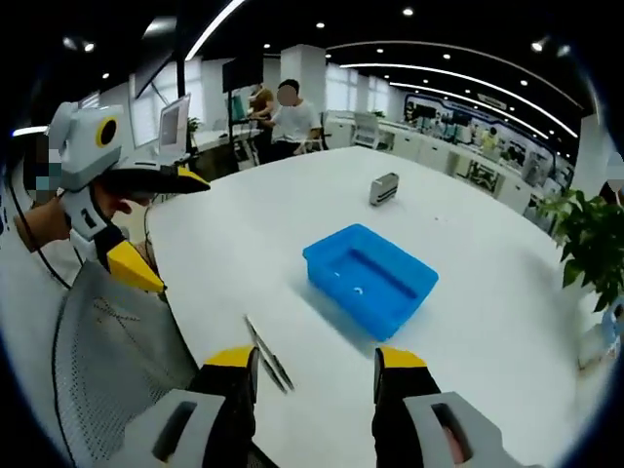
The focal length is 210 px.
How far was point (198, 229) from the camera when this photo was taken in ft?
1.40

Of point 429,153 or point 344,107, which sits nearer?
point 429,153

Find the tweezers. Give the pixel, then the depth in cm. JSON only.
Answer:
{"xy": [265, 354], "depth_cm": 22.3}

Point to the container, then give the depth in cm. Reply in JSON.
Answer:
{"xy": [370, 278], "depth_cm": 31.9}

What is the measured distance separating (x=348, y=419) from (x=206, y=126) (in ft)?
15.34

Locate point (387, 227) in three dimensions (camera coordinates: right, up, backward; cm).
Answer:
(16.2, 4.6, -43.8)

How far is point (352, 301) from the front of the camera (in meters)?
0.25

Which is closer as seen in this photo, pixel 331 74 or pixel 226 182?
pixel 226 182

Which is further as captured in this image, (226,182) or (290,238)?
(226,182)

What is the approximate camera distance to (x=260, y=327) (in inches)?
9.96

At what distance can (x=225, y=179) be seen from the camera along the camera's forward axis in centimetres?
67.6

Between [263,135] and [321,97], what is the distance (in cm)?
208.7

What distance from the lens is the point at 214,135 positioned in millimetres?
2104

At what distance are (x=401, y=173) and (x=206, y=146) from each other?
1.84 meters

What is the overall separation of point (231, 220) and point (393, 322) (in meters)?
0.40

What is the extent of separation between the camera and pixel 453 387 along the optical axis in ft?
0.56

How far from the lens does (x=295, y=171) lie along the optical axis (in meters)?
0.71

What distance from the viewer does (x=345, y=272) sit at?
32.9 cm

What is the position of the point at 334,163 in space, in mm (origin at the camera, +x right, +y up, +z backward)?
(84, 354, -804)
